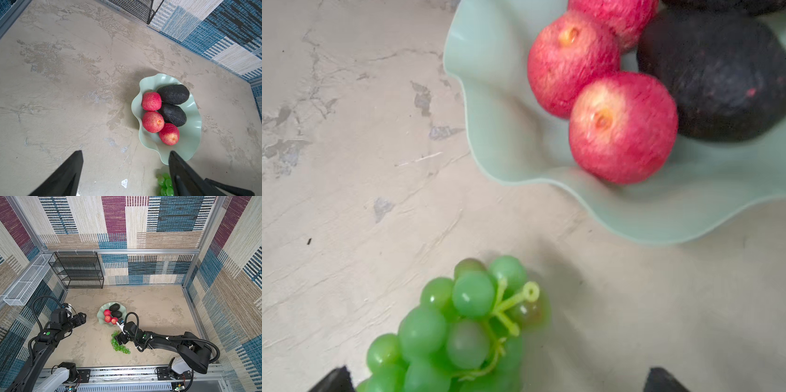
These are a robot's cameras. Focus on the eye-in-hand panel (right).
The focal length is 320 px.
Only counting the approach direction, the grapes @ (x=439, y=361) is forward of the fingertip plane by twenty-six millimetres.
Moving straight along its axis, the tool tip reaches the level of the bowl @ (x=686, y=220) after fifty-four millimetres.
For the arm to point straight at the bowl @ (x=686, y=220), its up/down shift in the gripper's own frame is twenty-five millimetres up.
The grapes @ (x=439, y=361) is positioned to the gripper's left.
